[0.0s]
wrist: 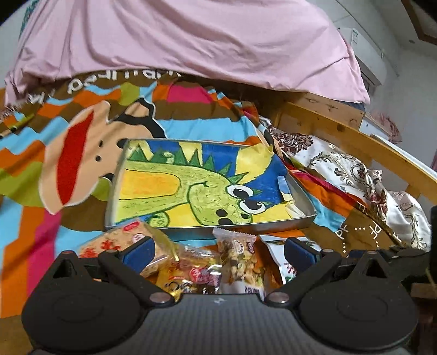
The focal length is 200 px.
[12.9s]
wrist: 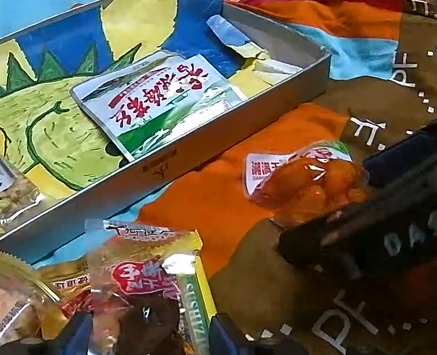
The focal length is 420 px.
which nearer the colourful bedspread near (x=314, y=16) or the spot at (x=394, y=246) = the spot at (x=394, y=246)
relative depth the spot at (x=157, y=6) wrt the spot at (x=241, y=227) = 8.2in
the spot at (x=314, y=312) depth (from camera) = 7.0in
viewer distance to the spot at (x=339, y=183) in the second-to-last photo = 17.2in
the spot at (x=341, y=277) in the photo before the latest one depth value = 3.1in
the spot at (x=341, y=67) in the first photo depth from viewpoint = 25.4in
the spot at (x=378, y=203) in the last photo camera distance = 5.6in
